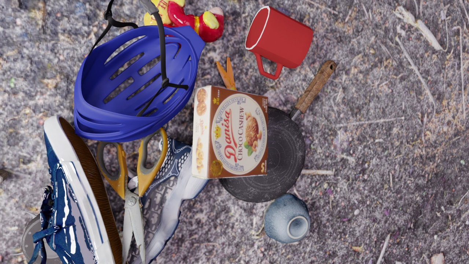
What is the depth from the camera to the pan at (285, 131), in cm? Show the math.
Edges: (334, 61), (241, 199)
Real span across the view: about 33.9 cm
Span in the image = sqrt((334 - 241)^2 + (199 - 61)^2) = 166 px
Focal length: about 340 px
Depth = focal length * real span / span in the image = 340 * 33.9 / 166 = 69.4 cm
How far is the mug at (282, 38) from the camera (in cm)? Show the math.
Edges: (291, 18), (261, 74)
Real span across the view: about 12.1 cm
Span in the image = sqrt((291 - 261)^2 + (74 - 18)^2) = 64 px
Depth = focal length * real span / span in the image = 340 * 12.1 / 64 = 64.3 cm
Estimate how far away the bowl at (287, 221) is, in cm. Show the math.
Edges: (287, 193), (287, 243)
Real span across the view: about 10.5 cm
Span in the image = 243 - 193 = 50 px
Depth = focal length * real span / span in the image = 340 * 10.5 / 50 = 71.4 cm
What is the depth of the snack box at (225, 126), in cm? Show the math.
Edges: (226, 88), (226, 178)
Real span across the view: about 15.2 cm
Span in the image = 178 - 88 = 90 px
Depth = focal length * real span / span in the image = 340 * 15.2 / 90 = 57.4 cm
